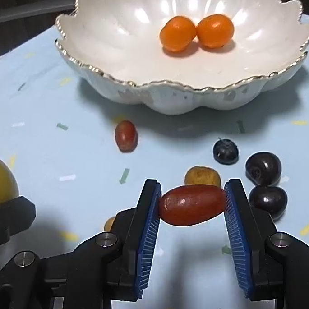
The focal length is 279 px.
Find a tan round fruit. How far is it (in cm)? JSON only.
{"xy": [202, 176], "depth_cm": 19.4}
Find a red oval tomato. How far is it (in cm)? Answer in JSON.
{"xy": [191, 206], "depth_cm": 11.0}
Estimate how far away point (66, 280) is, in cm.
6.4
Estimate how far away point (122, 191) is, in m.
0.21
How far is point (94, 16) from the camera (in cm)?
33.1
